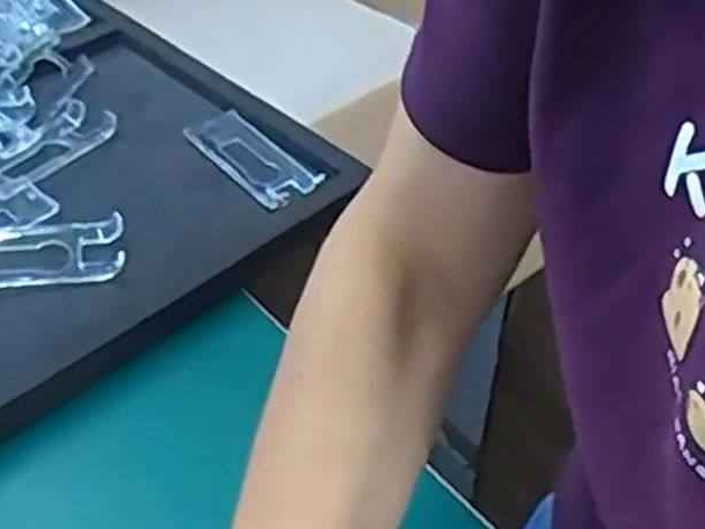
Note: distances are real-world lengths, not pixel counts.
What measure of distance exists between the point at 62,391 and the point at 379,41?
751mm

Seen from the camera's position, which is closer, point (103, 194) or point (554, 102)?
point (554, 102)

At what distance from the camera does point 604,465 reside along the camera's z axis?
26.5cm

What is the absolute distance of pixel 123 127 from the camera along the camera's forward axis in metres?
0.655

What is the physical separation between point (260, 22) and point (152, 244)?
621 mm

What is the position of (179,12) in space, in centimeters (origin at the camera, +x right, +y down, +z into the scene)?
(-21.0, -30.6, 111.4)

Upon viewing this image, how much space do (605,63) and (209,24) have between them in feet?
3.103

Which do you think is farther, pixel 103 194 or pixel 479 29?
pixel 103 194

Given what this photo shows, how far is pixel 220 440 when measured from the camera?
19.14 inches

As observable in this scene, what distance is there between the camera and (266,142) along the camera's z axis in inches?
25.62

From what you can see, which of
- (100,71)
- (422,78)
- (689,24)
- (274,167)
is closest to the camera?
(689,24)

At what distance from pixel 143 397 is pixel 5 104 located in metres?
0.272

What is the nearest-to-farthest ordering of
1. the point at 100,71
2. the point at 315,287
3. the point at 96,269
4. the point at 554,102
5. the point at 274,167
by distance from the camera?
the point at 554,102, the point at 315,287, the point at 96,269, the point at 274,167, the point at 100,71

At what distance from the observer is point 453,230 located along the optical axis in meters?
0.306

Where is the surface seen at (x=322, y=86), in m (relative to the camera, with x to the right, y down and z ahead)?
(-0.036, -0.215, 1.105)

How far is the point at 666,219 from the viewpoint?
22.6 cm

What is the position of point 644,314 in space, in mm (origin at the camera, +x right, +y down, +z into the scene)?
(77, 13, 238)

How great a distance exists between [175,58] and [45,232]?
22.6cm

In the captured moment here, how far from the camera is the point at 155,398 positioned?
20.10 inches

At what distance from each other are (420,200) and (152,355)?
27.3 centimetres

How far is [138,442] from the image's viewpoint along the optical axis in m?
0.491

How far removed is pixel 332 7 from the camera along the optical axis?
3.722 ft

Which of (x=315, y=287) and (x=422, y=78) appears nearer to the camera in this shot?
(x=422, y=78)
